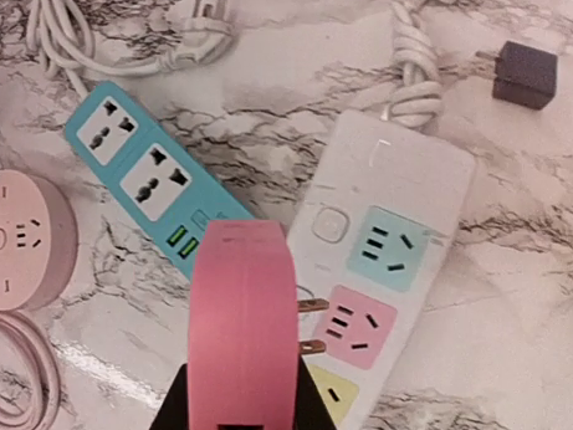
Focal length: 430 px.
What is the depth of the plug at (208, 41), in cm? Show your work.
Real span ~ 3.1 cm
Opposite edges: (183, 27), (225, 51)
Apparent span = sqrt((225 - 183)**2 + (51 - 27)**2) = 48 px
Distance from the camera = focal length * real span / apparent span = 430 * 3.1 / 48 = 27.8 cm
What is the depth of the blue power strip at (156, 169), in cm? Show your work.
Real span ~ 4.8 cm
Opposite edges: (122, 204), (180, 146)
Apparent span = sqrt((180 - 122)**2 + (204 - 146)**2) = 82 px
Distance from the camera = focal length * real span / apparent span = 430 * 4.8 / 82 = 25.2 cm
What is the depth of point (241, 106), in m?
0.27
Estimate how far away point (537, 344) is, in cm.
18.1
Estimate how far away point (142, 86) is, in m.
0.29
